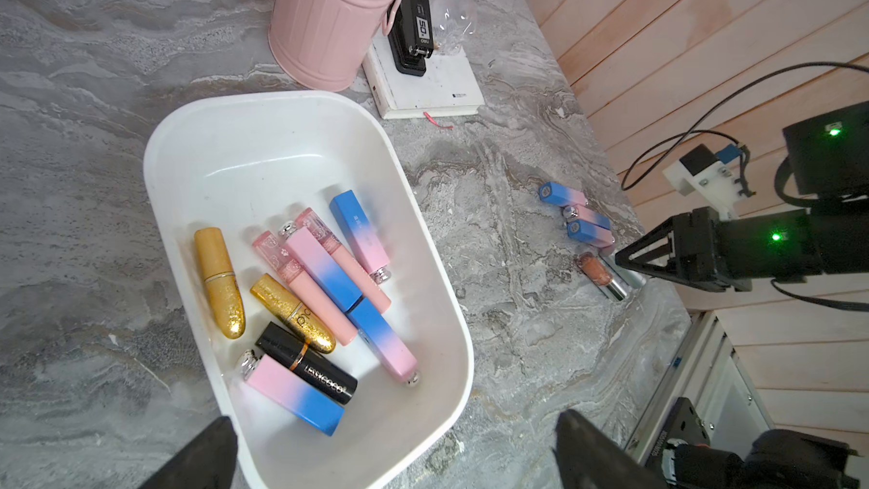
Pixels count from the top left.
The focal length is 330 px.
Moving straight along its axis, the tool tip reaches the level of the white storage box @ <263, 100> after 17.6 cm.
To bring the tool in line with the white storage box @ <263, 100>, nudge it left.
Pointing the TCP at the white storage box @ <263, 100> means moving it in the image up.
